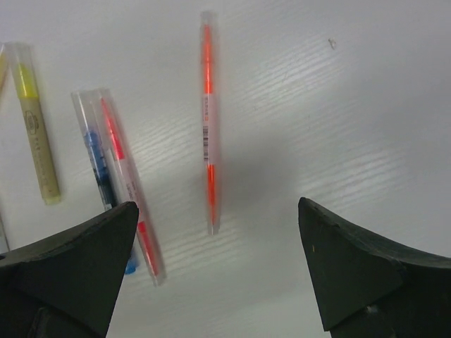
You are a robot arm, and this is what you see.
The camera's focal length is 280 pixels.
- How long would the yellow pen at pixel column 35, row 134 be if I held it up to a ruler? Say it as you would aloud.
- twelve centimetres
- Calculate the distance from the yellow pen at pixel column 35, row 134 to the orange pen at pixel column 208, row 120. Say it as you would aloud.
- thirteen centimetres
- Measure the straight-line distance from the red pen at pixel column 127, row 186 to the blue pen at pixel column 95, row 155. Say it as you would aloud.
- three centimetres
- Please tell me the depth of the blue pen at pixel column 95, row 155 as seen from the camera. Say it as you would aloud.
- twenty centimetres
